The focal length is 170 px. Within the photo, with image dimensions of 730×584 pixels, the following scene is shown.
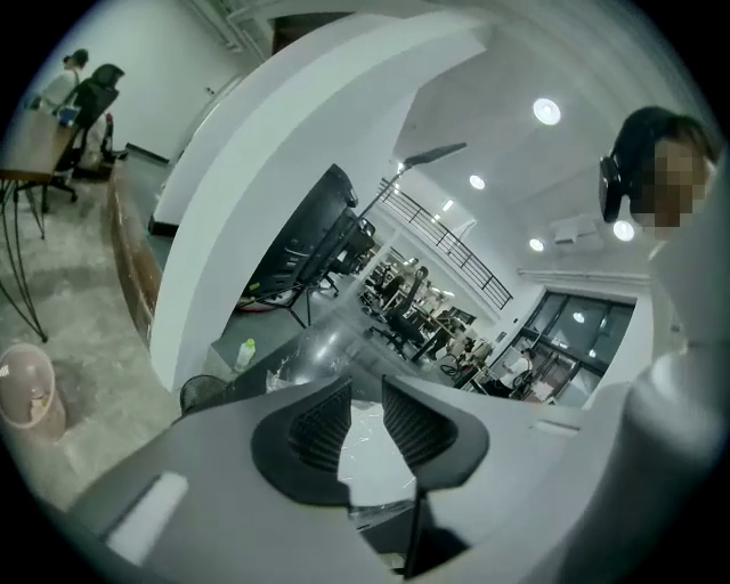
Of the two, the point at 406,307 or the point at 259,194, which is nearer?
the point at 259,194

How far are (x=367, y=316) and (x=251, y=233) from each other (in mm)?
2558

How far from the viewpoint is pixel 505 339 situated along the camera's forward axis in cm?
480.5

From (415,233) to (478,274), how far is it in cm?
276.0

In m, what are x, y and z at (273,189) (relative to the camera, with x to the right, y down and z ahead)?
(-0.259, -0.286, 0.408)

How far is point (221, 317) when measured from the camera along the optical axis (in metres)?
0.586

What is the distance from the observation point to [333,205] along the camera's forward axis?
3.332 feet

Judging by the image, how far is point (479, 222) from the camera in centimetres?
554.1

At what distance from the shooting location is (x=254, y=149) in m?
0.318

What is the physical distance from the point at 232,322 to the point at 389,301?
3.972 meters

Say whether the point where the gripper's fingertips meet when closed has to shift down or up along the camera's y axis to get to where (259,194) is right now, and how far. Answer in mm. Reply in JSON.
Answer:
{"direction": "up", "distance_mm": 313}

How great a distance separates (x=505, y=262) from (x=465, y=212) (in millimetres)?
2503

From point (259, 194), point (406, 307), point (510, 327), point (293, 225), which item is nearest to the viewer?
point (259, 194)

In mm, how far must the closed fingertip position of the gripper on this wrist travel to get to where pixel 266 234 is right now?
586

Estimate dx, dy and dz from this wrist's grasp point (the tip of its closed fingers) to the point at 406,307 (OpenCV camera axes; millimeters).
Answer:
(524, 151, 2061)

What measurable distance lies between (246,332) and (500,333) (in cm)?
698.9

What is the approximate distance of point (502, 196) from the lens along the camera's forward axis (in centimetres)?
409.9

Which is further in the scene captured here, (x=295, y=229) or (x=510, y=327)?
(x=510, y=327)

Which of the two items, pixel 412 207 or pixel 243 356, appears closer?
pixel 243 356

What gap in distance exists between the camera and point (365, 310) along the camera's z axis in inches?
123.03

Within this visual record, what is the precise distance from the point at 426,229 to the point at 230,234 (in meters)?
6.306

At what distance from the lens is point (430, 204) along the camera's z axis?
5.768 meters

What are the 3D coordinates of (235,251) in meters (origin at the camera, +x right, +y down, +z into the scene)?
(-0.394, -0.122, 0.444)

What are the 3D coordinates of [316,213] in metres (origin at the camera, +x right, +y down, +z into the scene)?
(-0.284, -0.454, 0.932)

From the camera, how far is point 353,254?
2339 millimetres

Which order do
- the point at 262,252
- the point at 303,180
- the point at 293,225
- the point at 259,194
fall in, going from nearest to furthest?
the point at 259,194
the point at 303,180
the point at 262,252
the point at 293,225

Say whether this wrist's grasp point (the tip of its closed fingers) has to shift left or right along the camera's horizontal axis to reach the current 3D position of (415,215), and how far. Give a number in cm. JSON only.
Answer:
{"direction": "right", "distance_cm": 180.0}
